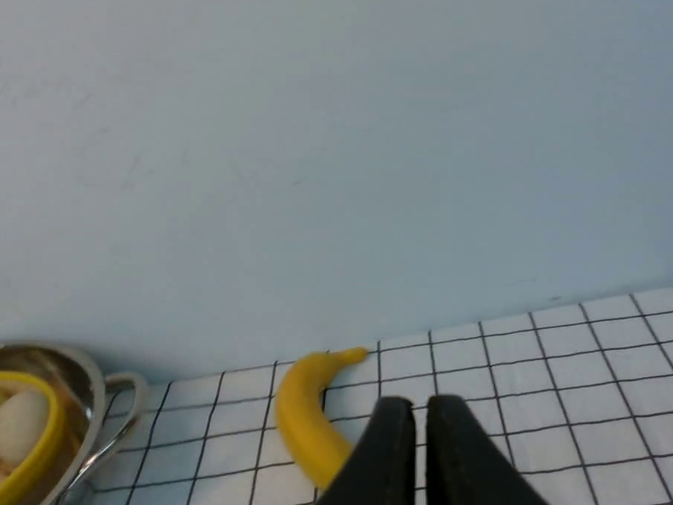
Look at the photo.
Question: Depth of the spot at 562,243 from the viewer? Answer in a sentence.
Answer: It's roughly 22.6 inches from the lens.

Question: Find the depth of the spot at 163,153. Tell me briefly.
Answer: About 20.3 inches.

Question: How far do you reckon the spot at 346,233 is from the spot at 562,243? Answer in a sentence.
Answer: The distance is about 7.4 inches.

Question: distance camera the spot at 174,300
Tell me briefly.
Answer: Approximately 23.1 inches.

Question: What distance separates the spot at 349,349 from the camera? Answer in a sentence.
Answer: The camera is 24.3 inches from the spot at 349,349.

Question: How far is the spot at 616,425 from where the picture was taken? Answer in a sentence.
Answer: The spot at 616,425 sits about 18.9 inches away.

Question: Could you estimate how far the spot at 157,339 is from the camera? Tell me briefly.
Answer: 23.9 inches.

